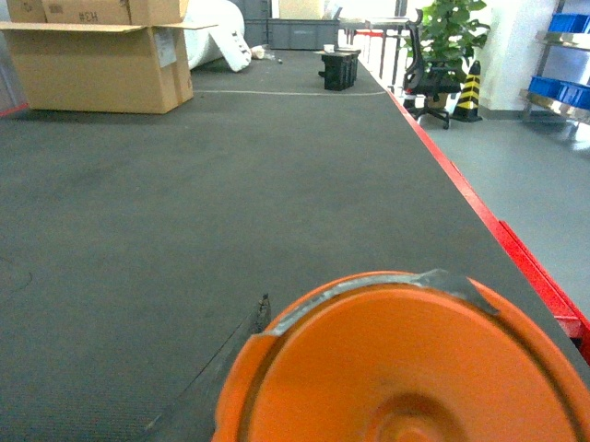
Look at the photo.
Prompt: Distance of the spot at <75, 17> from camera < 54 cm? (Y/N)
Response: N

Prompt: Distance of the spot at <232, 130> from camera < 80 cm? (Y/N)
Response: N

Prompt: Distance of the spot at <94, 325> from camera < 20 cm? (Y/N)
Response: N

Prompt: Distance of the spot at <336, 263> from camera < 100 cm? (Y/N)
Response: Y

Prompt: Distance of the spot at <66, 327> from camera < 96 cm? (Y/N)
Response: Y

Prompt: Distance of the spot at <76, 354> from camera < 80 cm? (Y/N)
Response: Y

